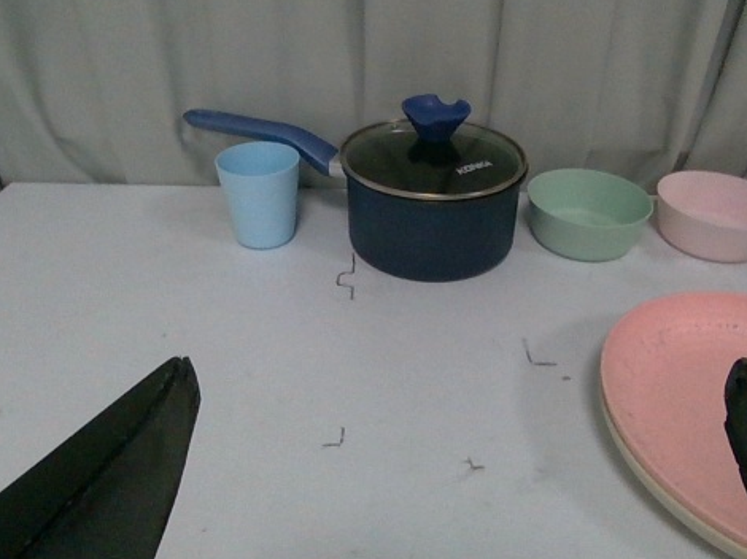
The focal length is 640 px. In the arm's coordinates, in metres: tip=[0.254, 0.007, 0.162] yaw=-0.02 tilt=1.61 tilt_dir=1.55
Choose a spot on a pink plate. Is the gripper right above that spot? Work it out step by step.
Pink plate: pixel (677, 388)
Going straight down, the gripper lands: below the image
Offset right in the image ≈ 0.199 m
Offset up in the image ≈ 0.258 m
Image right, in the arm's axes = (cos(yaw), sin(yaw)) = (cos(-0.02), sin(-0.02)) = (1.000, -0.020)
Image up, in the arm's axes = (-sin(yaw), cos(yaw)) = (0.020, 1.000)
Move = offset right × image right + offset up × image up = 0.199 × (1.000, -0.020) + 0.258 × (0.020, 1.000) = (0.204, 0.254) m
Target = tip + move = (0.254, 0.007) + (0.204, 0.254) = (0.458, 0.261) m
Length of the move = √(0.204² + 0.254²) = 0.326 m
Lined up (within 0.02 m)? 0.326 ≥ 0.02, so no
